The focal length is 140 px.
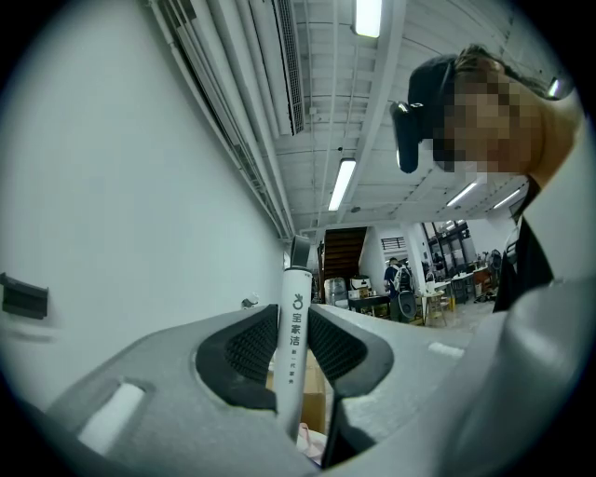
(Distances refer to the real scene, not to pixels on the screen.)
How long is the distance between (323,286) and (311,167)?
4.040 metres

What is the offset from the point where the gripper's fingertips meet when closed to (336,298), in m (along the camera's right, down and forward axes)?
(1.253, 1.785, 3.728)

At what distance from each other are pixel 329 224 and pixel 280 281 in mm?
2047

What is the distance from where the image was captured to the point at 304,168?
6.848 feet

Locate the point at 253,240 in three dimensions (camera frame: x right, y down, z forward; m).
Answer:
(-0.618, 0.073, 2.132)

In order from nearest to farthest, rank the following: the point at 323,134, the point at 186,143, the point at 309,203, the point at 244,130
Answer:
the point at 186,143 < the point at 244,130 < the point at 323,134 < the point at 309,203

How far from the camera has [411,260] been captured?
313.4 cm

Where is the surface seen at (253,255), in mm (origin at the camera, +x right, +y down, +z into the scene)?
(-605, 299, 2081)

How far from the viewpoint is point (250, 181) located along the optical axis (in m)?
1.772

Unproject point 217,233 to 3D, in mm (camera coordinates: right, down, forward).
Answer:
(-717, -26, 1232)

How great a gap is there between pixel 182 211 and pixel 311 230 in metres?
3.153

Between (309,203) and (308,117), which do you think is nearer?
(308,117)

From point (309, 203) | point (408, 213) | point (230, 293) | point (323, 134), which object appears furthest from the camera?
point (408, 213)

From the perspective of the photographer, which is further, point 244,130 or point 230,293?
point 230,293

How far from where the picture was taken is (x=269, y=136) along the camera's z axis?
4.026 feet

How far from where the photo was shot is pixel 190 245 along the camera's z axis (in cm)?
87.8

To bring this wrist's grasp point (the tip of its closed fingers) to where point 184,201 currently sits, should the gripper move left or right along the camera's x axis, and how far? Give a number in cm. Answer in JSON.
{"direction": "left", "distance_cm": 78.0}

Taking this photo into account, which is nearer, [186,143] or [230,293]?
[186,143]

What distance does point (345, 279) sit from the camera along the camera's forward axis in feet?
14.291

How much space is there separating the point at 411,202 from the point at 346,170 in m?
2.427

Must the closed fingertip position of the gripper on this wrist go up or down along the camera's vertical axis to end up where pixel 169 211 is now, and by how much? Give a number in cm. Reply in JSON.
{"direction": "up", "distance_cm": 20.5}

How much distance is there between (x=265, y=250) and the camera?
8.870 feet

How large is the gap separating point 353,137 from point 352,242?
302.9 cm

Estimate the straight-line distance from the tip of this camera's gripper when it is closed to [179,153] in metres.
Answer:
1.217

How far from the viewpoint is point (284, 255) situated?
4.483 metres

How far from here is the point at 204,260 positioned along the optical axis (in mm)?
1014

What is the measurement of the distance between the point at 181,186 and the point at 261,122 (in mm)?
883
